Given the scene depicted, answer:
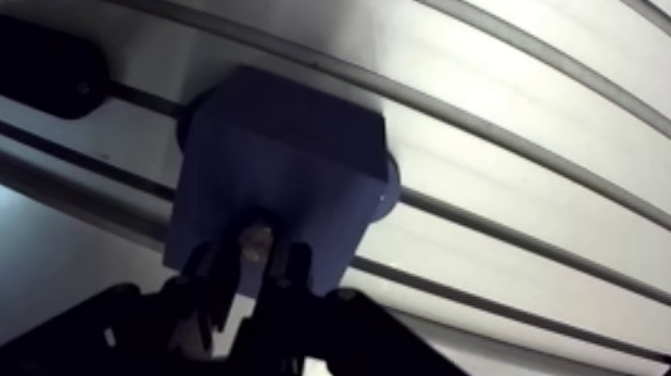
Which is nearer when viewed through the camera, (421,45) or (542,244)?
(421,45)

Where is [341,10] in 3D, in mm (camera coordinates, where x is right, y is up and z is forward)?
(2, 83, 215)

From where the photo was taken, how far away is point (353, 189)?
0.173 meters

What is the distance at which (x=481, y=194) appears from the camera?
253 millimetres

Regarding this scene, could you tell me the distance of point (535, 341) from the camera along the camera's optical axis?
0.300 m

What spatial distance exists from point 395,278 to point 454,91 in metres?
0.118

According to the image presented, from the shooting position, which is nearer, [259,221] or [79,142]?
[259,221]

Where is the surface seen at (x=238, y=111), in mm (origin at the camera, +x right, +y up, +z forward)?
(-37, 29, 178)

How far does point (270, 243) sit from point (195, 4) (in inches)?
4.97

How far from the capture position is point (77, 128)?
0.248 meters

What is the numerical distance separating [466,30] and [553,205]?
111 millimetres

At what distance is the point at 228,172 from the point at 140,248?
128 millimetres

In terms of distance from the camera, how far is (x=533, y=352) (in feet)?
0.997

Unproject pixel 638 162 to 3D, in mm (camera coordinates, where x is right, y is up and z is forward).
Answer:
(175, 16, 238)

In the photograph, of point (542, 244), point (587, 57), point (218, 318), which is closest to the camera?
point (218, 318)

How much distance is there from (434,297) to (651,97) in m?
0.176

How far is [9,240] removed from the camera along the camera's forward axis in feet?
0.903

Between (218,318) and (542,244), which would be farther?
(542,244)

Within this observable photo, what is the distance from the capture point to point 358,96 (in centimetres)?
23.4

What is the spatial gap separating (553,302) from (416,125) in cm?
15.2

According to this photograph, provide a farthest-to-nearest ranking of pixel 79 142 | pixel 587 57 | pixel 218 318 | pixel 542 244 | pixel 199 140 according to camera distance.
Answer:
pixel 542 244, pixel 79 142, pixel 587 57, pixel 199 140, pixel 218 318

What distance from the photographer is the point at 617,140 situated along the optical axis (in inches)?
9.18

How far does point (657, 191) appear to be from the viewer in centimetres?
24.5
